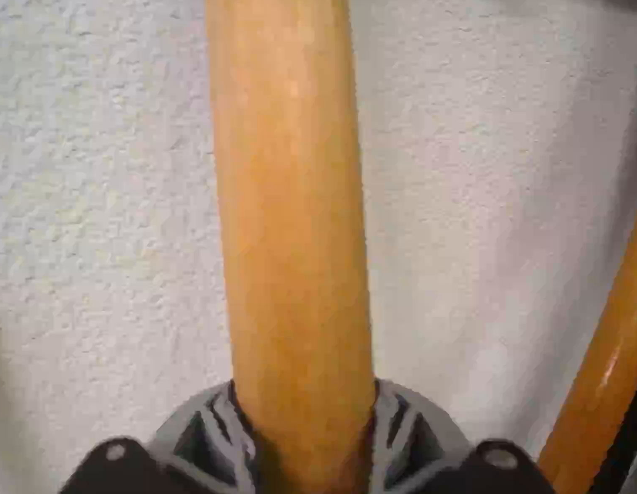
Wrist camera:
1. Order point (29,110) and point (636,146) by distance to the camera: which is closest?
Point (29,110)
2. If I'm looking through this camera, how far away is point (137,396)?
0.180 m
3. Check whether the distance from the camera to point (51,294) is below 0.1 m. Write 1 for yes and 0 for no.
0
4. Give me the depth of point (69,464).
0.177 m
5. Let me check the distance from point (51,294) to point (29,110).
0.072 m
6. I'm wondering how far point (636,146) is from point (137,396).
0.323 m
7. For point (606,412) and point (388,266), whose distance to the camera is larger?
Point (388,266)
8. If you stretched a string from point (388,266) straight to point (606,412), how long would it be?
0.111 m
